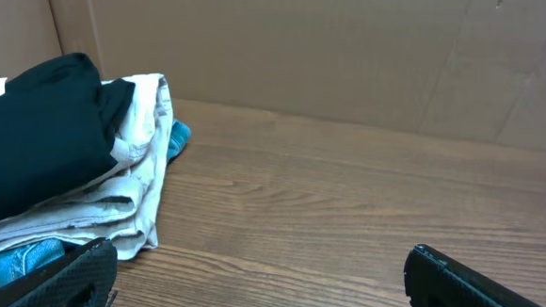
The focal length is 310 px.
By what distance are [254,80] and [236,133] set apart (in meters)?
0.134

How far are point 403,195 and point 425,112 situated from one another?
24.4cm

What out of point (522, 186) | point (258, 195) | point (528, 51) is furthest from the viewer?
point (528, 51)

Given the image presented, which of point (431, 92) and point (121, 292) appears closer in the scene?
point (121, 292)

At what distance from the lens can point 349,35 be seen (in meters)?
0.536

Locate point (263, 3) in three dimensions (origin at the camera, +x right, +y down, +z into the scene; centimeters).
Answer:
(-1.8, -26.2, 52.6)

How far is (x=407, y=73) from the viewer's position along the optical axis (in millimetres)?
558

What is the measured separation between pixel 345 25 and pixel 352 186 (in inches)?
11.27

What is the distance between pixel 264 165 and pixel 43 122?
279 millimetres

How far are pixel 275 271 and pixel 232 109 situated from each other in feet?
1.267

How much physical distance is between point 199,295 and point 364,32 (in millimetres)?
481

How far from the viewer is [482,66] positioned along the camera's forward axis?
0.535 m

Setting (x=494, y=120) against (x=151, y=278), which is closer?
(x=151, y=278)

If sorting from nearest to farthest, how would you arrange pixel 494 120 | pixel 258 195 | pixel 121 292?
pixel 121 292
pixel 258 195
pixel 494 120

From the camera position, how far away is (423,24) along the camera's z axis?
51.2cm

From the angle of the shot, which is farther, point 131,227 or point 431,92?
point 431,92

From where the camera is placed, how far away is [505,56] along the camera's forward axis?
523 mm

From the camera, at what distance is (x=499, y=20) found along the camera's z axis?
49.6 centimetres

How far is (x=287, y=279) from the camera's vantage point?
290 millimetres

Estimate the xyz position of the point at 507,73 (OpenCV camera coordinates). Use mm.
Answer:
(408, -139, 536)

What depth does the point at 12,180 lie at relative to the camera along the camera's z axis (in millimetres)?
202

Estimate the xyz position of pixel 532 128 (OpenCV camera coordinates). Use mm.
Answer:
(486, -47, 582)

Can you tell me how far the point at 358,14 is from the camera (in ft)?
1.694
